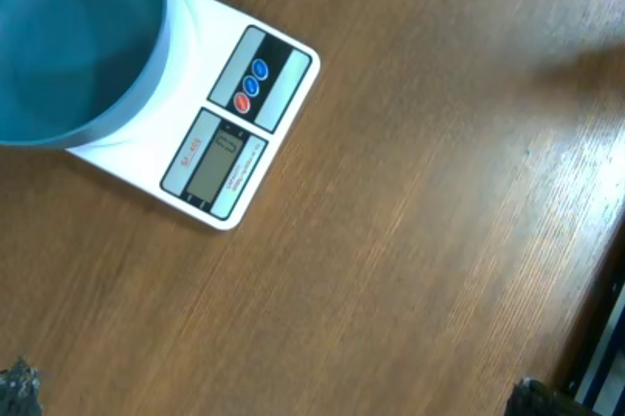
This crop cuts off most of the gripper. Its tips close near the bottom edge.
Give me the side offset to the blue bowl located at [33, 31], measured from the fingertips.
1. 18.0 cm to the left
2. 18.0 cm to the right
1
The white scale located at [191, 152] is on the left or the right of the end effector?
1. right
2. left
2
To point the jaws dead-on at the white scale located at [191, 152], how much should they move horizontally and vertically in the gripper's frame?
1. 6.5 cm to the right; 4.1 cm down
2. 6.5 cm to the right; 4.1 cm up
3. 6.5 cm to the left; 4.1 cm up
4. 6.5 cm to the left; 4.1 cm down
4
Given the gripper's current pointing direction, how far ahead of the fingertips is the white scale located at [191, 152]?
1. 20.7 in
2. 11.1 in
2
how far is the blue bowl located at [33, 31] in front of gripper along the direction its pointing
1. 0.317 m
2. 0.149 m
1
